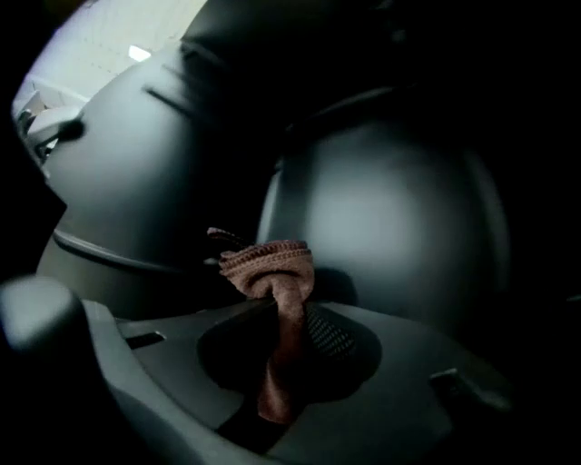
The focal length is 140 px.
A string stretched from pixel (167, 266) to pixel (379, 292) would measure 22 cm.
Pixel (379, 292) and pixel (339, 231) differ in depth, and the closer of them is pixel (379, 292).
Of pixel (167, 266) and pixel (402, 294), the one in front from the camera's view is pixel (402, 294).
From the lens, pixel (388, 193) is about 12 cm away.
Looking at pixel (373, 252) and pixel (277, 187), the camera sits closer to pixel (373, 252).
